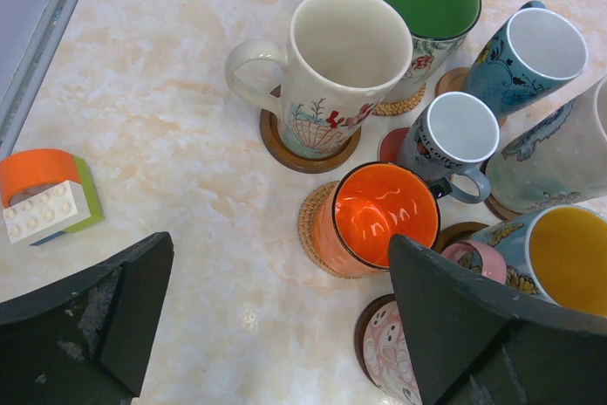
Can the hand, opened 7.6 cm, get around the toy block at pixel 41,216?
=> yep
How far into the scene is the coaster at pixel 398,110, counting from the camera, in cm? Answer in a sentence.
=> The coaster at pixel 398,110 lies at roughly 42.6 cm from the camera.
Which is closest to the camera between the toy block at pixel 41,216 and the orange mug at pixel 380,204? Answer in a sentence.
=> Between the toy block at pixel 41,216 and the orange mug at pixel 380,204, the lens is nearest to the toy block.
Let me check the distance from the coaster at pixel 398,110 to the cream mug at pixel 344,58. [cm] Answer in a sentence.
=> The Euclidean distance from the coaster at pixel 398,110 to the cream mug at pixel 344,58 measures 12.3 cm.
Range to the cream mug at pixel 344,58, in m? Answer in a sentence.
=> The z-distance from the camera to the cream mug at pixel 344,58 is 0.335 m.
